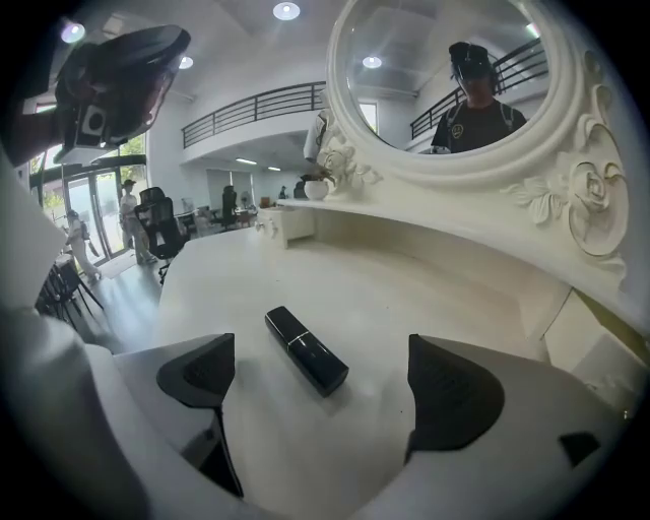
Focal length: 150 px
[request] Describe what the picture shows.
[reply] A gripper's two dark-tipped jaws are open around a small shiny black tube on a white dressing table with an ornate mirror, in a bright room with people, chairs and glass doors in the background.
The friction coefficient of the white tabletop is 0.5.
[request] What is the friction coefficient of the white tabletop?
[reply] 0.5
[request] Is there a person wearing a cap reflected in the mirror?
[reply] Yes, the mirror reflects a person wearing a dark cap.
[request] Now find how far the black lipstick tube near column 306, row 351 is from the spot at column 233, row 252. Tell me briefly.
[reply] Close to 0.285 m.
[request] What's the distance between the spot at column 424, row 249 and the spot at column 377, row 282? Answer in a sentence.
[reply] My estimate is 0.131 m.
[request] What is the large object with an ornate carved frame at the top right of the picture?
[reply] A mirror
